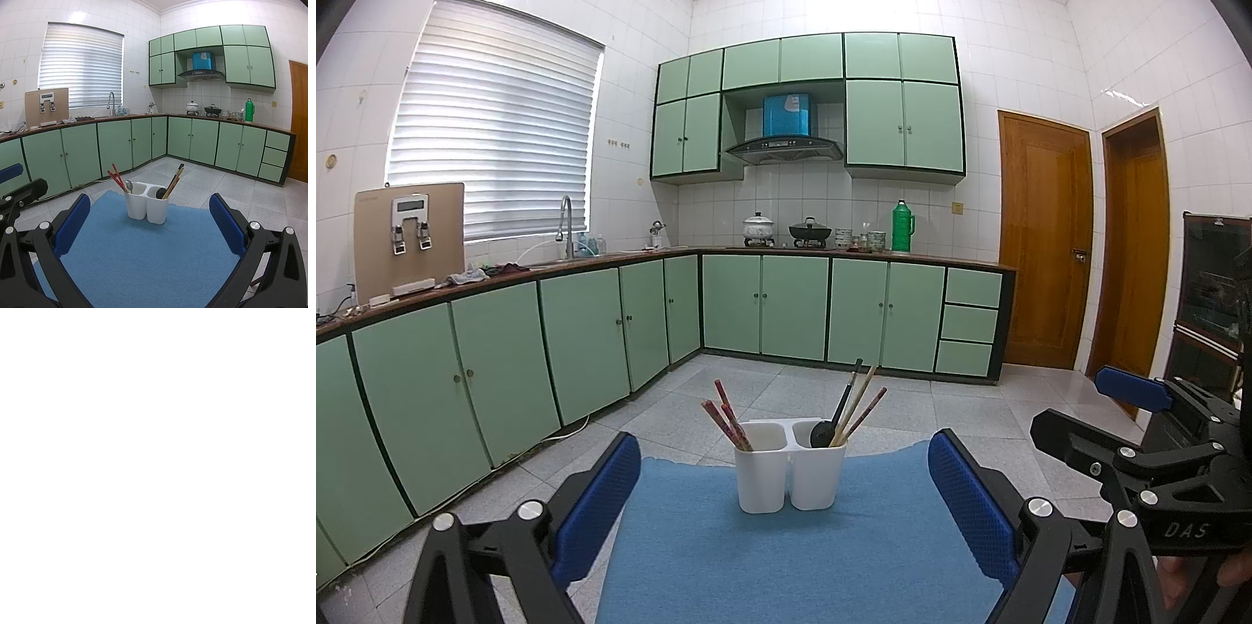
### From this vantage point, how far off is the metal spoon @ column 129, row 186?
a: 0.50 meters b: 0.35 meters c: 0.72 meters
a

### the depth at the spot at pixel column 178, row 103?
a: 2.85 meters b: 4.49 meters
a

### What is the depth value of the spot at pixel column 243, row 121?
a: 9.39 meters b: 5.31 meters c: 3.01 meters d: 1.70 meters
d

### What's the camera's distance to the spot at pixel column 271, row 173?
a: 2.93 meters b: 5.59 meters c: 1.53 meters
c

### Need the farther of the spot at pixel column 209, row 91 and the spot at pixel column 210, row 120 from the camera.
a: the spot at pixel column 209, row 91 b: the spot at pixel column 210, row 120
a

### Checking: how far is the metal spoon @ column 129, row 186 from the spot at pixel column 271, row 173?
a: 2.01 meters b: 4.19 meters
a

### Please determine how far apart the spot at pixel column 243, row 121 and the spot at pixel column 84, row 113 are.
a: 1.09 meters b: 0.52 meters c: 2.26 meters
c

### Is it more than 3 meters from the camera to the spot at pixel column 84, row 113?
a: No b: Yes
a

